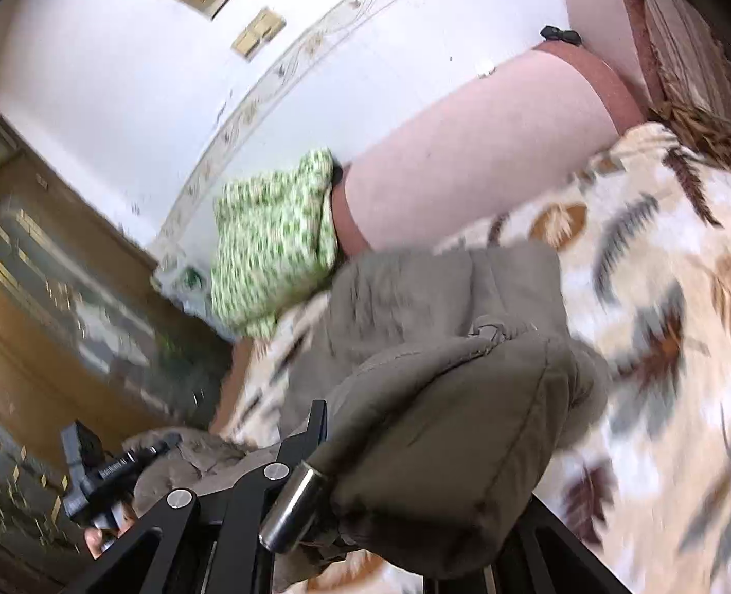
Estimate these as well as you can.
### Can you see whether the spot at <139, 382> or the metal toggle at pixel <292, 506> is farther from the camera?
spot at <139, 382>

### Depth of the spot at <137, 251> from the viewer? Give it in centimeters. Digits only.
114.1

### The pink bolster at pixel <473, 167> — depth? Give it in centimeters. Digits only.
56.2

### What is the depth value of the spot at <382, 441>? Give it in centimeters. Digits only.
7.0

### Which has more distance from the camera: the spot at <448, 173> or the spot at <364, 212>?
spot at <364, 212>

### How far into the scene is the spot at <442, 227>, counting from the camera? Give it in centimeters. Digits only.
65.0

